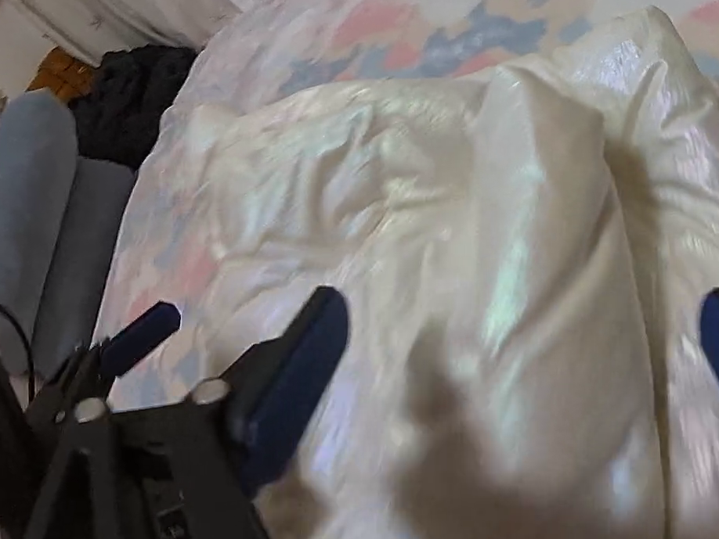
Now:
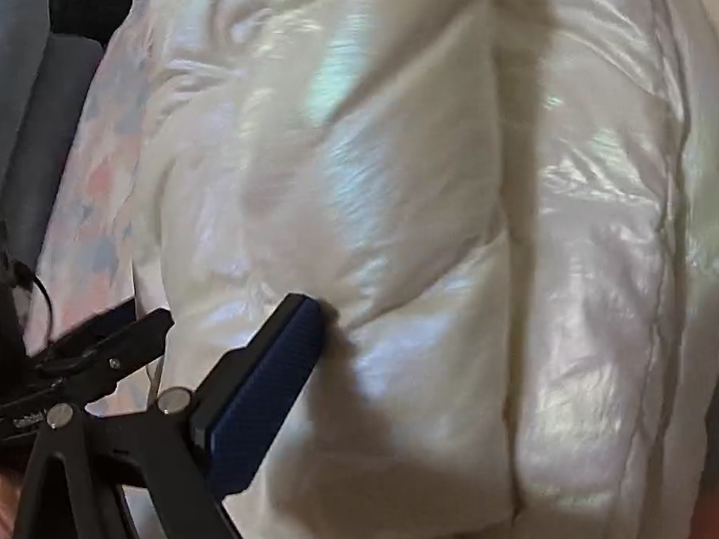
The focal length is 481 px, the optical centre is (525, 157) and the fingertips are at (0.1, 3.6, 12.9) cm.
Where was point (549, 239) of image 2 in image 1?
[677, 418]
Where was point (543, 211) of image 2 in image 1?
[670, 393]
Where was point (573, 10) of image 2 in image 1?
[671, 191]
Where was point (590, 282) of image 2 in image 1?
[717, 456]
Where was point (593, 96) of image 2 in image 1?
[703, 279]
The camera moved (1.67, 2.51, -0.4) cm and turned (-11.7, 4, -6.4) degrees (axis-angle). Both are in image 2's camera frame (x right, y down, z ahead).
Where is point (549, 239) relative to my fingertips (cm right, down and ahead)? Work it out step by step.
In image 1: (677, 418)
Lens distortion: too large to triangulate
Estimated depth ≈ 12.0 cm
Right of the camera = (x - centre x) * depth / focal length = (549 - 525) * 12.0 / 481 = 0.6 cm
Down from the camera = (y - centre y) * depth / focal length = (239 - 157) * 12.0 / 481 = 2.0 cm
From the fingertips = (right, down, depth) - fingertips = (0.6, 2.0, 12.0) - (0.1, 3.6, 12.9) = (0.5, -1.6, -0.9) cm
If I closed now, would that point be between the fingertips? maybe
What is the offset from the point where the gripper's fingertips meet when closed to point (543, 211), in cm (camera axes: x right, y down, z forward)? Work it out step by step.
In image 1: (670, 393)
Lens distortion: too large to triangulate
Estimated depth ≈ 12.3 cm
Right of the camera = (x - centre x) * depth / focal length = (543 - 525) * 12.3 / 481 = 0.5 cm
Down from the camera = (y - centre y) * depth / focal length = (211 - 157) * 12.3 / 481 = 1.4 cm
From the fingertips = (right, down, depth) - fingertips = (0.5, 1.4, 12.3) - (0.1, 3.6, 12.9) = (0.4, -2.2, -0.6) cm
If I closed now, would that point be between the fingertips? no
